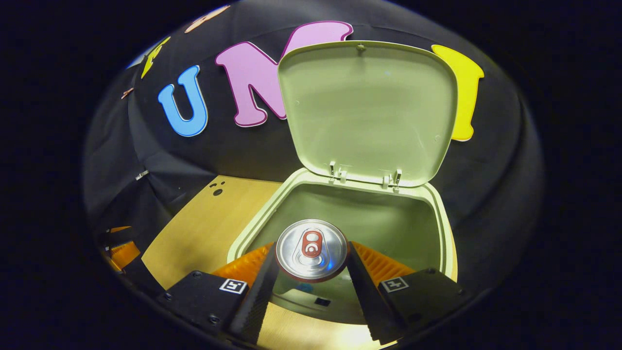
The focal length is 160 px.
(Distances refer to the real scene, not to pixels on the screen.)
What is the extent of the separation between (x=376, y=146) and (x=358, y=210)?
0.420ft

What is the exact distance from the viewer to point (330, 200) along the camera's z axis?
0.814ft

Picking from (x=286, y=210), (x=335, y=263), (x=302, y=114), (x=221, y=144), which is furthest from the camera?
(x=221, y=144)

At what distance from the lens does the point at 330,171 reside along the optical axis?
8.29 inches

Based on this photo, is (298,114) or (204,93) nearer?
(298,114)

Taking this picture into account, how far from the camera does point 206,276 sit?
0.198ft

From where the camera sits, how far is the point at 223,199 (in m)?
0.607

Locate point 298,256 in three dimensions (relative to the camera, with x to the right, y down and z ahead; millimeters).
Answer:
(-11, 72, 114)

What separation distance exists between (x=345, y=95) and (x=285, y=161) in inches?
15.42

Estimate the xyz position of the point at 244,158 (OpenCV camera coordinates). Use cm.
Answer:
(-25.7, -9.3, 55.0)

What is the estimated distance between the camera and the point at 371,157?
0.577ft

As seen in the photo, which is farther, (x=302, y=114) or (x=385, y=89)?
(x=302, y=114)

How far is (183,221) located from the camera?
48.9 cm

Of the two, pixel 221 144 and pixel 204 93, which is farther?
pixel 221 144

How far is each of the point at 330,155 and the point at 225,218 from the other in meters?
0.509

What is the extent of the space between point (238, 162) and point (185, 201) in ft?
1.597

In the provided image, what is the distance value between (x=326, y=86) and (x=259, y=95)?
0.264 m

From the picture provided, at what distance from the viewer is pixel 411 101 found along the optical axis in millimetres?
109

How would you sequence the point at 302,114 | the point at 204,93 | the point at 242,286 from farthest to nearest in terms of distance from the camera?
1. the point at 204,93
2. the point at 302,114
3. the point at 242,286

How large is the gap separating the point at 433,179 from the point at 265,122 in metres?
0.550

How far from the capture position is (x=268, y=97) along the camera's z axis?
31.6 cm

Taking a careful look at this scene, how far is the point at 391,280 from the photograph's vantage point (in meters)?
0.063

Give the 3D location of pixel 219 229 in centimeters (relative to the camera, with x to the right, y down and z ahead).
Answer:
(-33.4, 20.0, 46.2)
